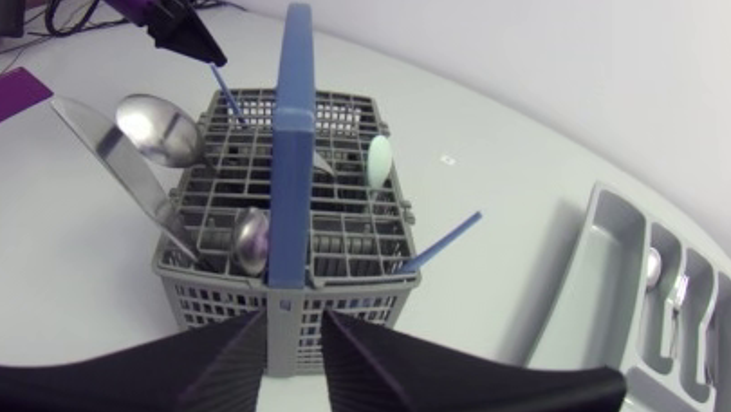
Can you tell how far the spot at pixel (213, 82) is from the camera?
Around 62 cm
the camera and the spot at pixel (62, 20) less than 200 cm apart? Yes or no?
Yes
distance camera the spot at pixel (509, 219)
Around 47 cm
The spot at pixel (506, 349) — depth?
Around 34 cm
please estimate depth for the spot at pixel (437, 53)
Around 76 cm
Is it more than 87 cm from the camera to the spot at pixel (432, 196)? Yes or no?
No
